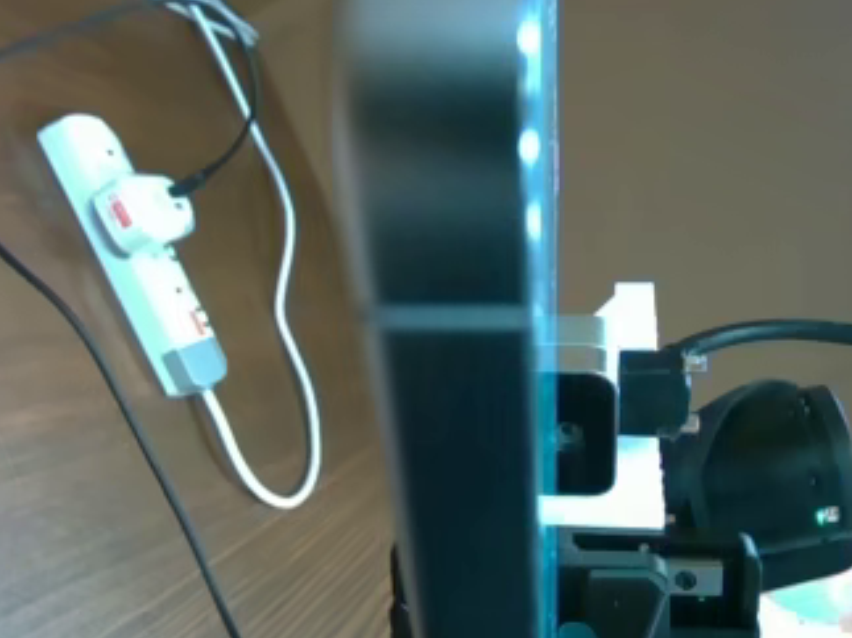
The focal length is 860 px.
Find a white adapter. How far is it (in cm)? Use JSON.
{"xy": [135, 220], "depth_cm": 55.4}
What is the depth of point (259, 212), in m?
0.824
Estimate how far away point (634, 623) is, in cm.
20.2
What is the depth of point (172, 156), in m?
0.719
